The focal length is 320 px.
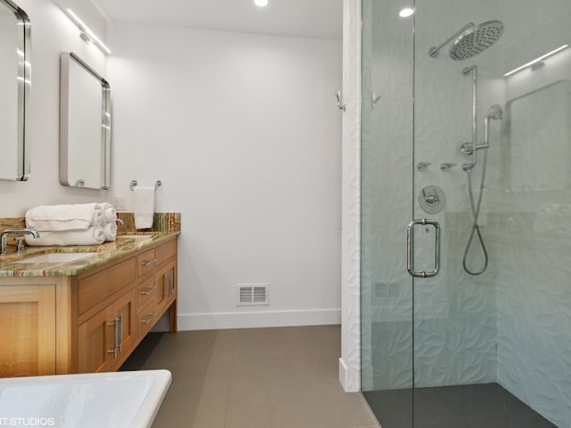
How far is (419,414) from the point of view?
1.29 metres

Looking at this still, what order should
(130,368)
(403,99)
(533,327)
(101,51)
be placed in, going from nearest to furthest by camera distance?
(533,327) < (403,99) < (130,368) < (101,51)

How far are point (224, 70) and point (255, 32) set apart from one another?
446 millimetres

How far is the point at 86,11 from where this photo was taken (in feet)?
7.85

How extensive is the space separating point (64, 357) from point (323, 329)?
6.91 feet

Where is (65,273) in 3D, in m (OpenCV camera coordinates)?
(-0.73, 0.20, 1.08)

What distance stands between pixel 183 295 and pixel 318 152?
1774 mm

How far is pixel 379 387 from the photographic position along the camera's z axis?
5.38 feet

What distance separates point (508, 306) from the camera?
1.08 meters

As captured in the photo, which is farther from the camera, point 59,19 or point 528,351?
point 59,19

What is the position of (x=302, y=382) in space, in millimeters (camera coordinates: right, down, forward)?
(105, 1046, 1955)

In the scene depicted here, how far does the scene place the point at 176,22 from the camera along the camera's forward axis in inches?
107

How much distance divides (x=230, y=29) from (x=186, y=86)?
2.10 feet

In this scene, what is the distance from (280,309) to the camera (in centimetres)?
289

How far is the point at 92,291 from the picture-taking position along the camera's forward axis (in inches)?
50.6

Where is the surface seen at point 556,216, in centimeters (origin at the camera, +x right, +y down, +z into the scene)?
(72, 1, 81)

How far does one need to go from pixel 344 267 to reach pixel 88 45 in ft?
8.33

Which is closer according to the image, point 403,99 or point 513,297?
point 513,297

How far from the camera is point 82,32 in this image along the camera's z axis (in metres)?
2.37

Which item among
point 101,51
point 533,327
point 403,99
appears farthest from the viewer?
point 101,51

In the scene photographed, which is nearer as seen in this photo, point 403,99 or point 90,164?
point 403,99

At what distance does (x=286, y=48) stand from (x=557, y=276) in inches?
108

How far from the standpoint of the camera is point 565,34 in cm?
76
